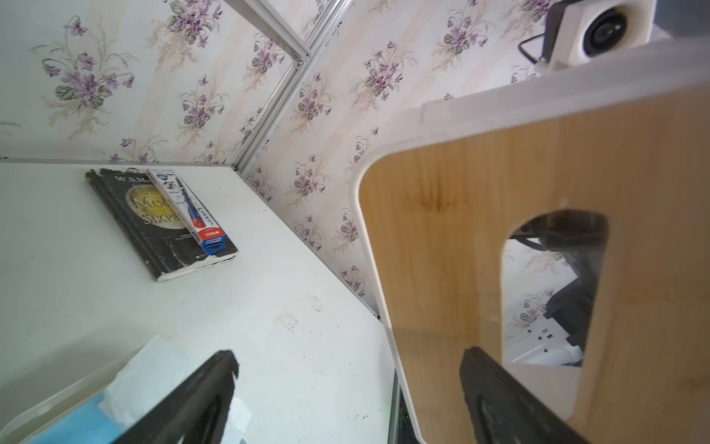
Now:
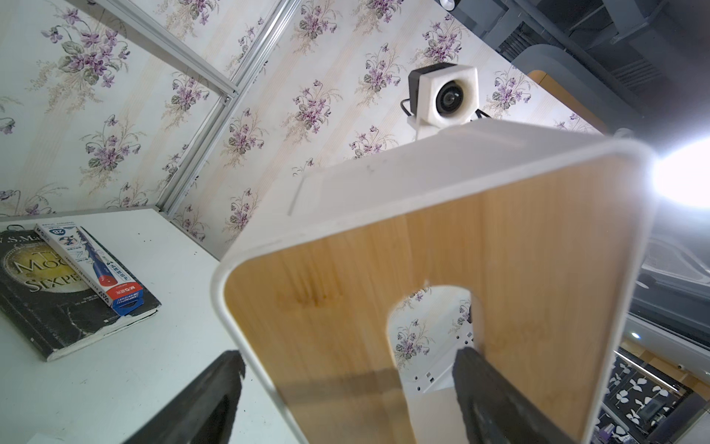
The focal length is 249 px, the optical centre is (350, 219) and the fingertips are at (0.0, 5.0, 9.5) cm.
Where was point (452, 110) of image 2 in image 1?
[606, 47]
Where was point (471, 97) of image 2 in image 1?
[640, 28]
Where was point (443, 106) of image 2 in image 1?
[593, 43]
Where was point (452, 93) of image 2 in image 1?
[610, 24]
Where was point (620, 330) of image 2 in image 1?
out of view
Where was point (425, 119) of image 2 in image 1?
[563, 61]
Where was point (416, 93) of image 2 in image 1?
[556, 29]
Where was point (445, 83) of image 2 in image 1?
[603, 11]
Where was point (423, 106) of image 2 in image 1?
[563, 45]
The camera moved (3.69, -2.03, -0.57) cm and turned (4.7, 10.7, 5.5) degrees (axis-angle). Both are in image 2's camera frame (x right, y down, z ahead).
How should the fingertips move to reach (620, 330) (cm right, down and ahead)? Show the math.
In image 1: out of view, so can't triangulate
Depth by eye ≈ 8.9 cm
Right of the camera ≈ 9.7 cm
Down from the camera ≈ 3.7 cm
From the fingertips = (right, down, depth) - fingertips = (9.7, 3.7, 8.9) - (0.0, 5.0, 9.5) = (9.7, -1.3, -0.6) cm
If I closed now, would that point be between the fingertips? no
